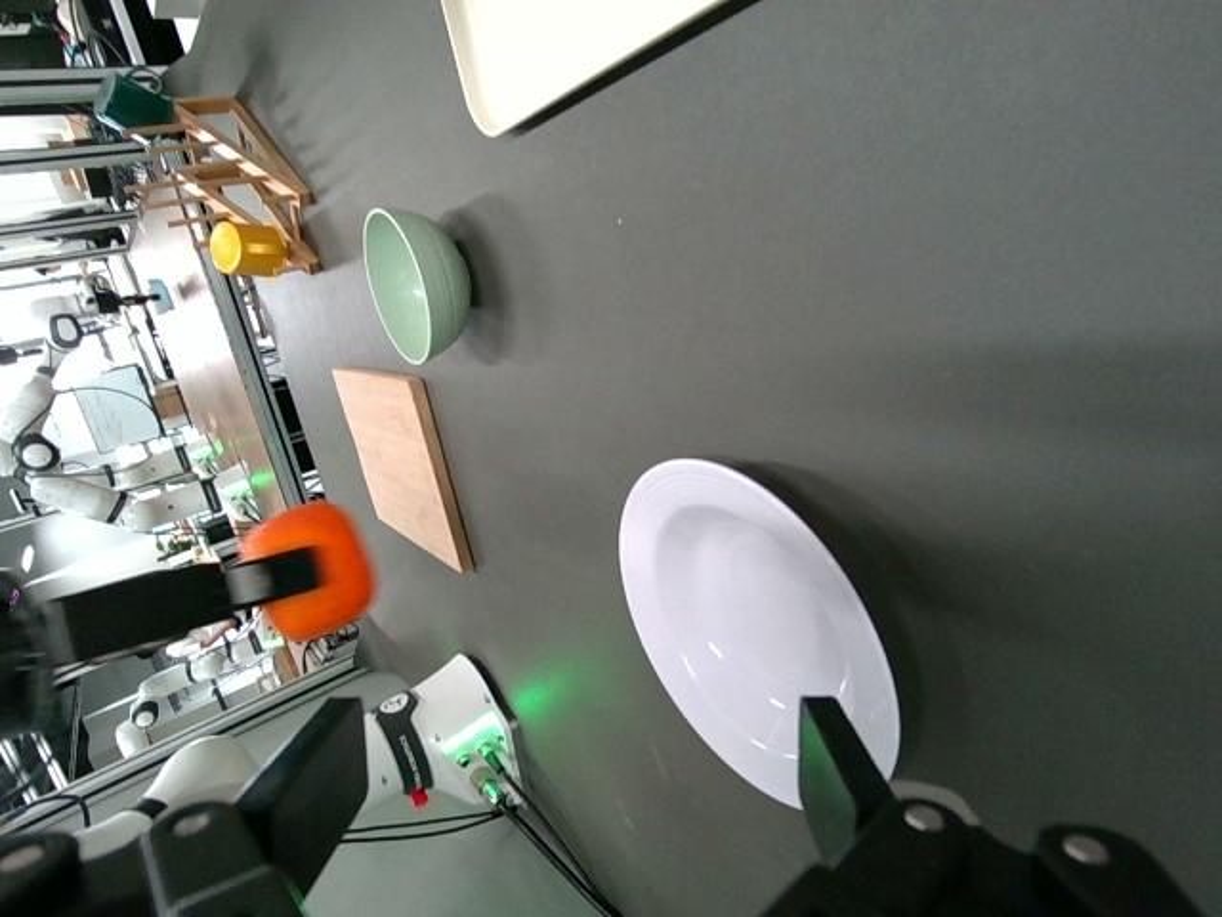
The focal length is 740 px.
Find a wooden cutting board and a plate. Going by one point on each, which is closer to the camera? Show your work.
Wooden cutting board: at (388, 411), depth ~ 90.2 cm
Plate: at (749, 616), depth ~ 45.1 cm
Comparison: 45.1 < 90.2
Answer: plate
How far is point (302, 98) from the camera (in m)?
0.827
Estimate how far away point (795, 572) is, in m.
0.398
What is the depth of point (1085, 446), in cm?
26.8
